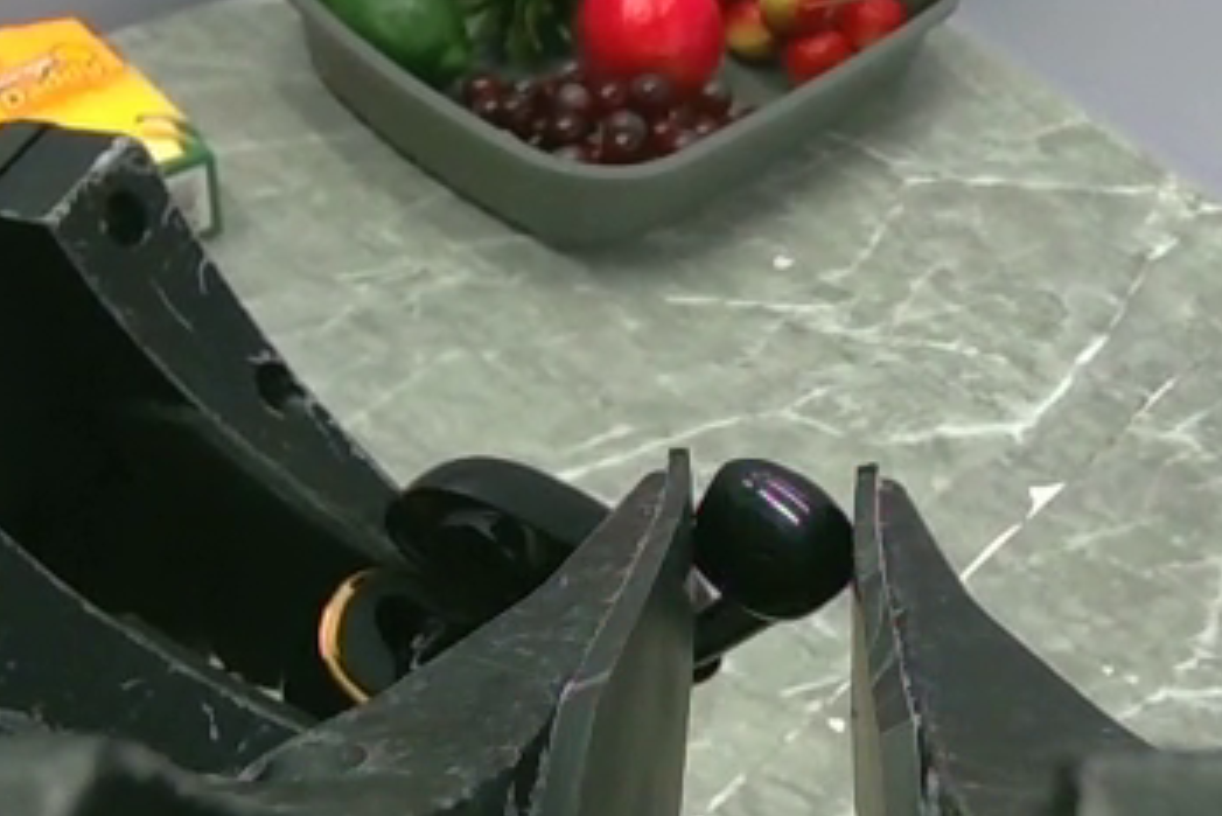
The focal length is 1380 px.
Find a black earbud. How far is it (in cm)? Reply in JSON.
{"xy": [775, 541], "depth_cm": 12.2}
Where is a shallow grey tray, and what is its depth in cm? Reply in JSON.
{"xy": [572, 204], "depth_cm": 62.9}
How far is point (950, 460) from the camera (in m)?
0.625
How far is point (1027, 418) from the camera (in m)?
0.656
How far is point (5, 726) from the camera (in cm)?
15.4
